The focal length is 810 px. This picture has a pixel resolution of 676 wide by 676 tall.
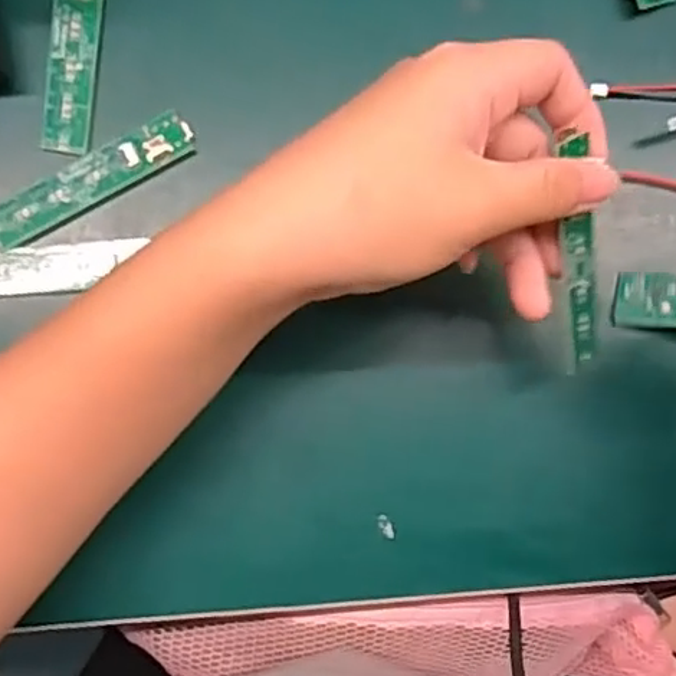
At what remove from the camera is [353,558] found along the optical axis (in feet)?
1.067

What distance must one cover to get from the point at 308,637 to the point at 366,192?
0.763 ft

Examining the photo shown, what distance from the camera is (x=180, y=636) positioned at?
1.267ft

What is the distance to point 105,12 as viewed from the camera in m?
0.336

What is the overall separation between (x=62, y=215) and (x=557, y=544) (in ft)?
0.778

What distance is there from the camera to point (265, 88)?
1.115 feet

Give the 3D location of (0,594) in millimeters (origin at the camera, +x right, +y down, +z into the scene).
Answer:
(-108, 84, 265)

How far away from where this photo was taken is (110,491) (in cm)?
27.7

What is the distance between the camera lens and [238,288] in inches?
9.06

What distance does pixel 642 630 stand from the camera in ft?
1.368

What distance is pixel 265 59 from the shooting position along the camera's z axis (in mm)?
341

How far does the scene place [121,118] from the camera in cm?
33.5

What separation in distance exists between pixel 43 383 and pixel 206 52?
0.531 ft

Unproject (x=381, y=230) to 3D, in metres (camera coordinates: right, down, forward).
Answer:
(0.013, -0.028, 0.230)

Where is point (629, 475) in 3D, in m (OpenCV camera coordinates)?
(0.126, 0.060, 0.337)
